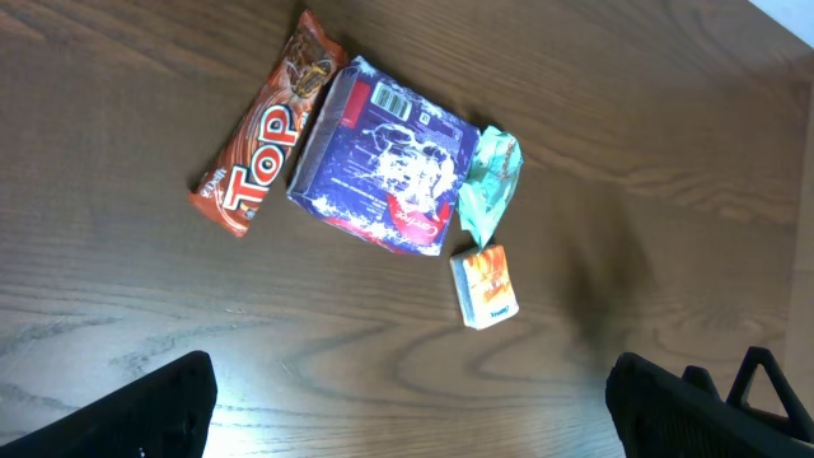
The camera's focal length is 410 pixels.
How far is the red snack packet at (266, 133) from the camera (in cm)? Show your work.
Actual size ≈ 16.8 cm
Edges: (214, 219), (326, 39)
Apparent size = √((326 - 214)² + (219 - 39)²) = 212 px
Distance from the camera = focal length · actual size / apparent size = 410 · 16.8 / 212 = 32.5 cm
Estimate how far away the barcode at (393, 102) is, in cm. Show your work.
Actual size ≈ 3.1 cm
Edges: (374, 91), (409, 111)
Apparent size = √((409 - 374)² + (111 - 91)²) = 40 px
Distance from the camera = focal length · actual size / apparent size = 410 · 3.1 / 40 = 31.8 cm
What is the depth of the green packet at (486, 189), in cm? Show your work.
Actual size ≈ 10.0 cm
Edges: (470, 232), (509, 133)
Apparent size = √((509 - 470)² + (232 - 133)²) = 106 px
Distance from the camera = focal length · actual size / apparent size = 410 · 10.0 / 106 = 38.7 cm
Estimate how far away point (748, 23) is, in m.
0.650
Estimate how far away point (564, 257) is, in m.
0.491
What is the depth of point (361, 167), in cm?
31.1
